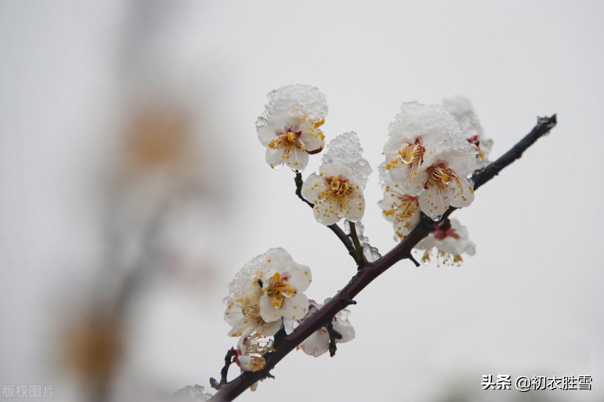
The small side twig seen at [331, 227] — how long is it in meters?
0.038
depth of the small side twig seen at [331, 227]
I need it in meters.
0.215
